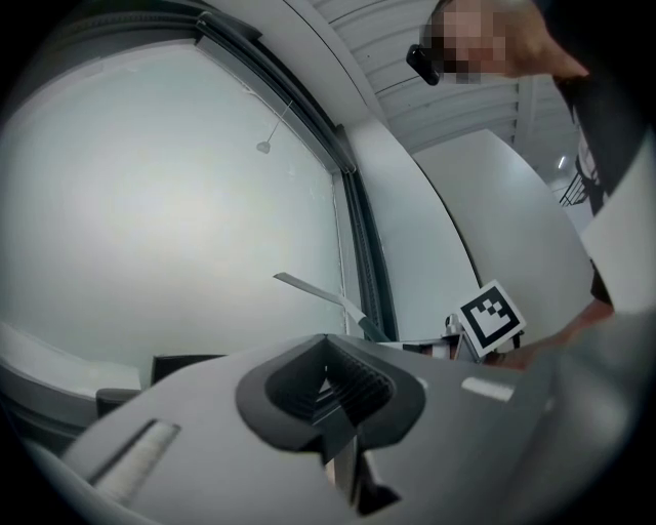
When the surface at (441, 258) and the surface at (369, 375) are compared by distance to the camera, the closer is the surface at (369, 375).
The camera sees the surface at (426, 273) at a depth of 16 inches.
The distance from the camera to the surface at (335, 372) is 4 inches.
The range from the camera to the surface at (452, 174) is 17 inches.
Looking through the camera, the surface at (393, 146) is about 25 inches away.
The segment joining the surface at (336, 242) and the surface at (441, 258) has a length of 13 inches.
The estimated depth of the surface at (336, 242) from the camera is 20 inches.
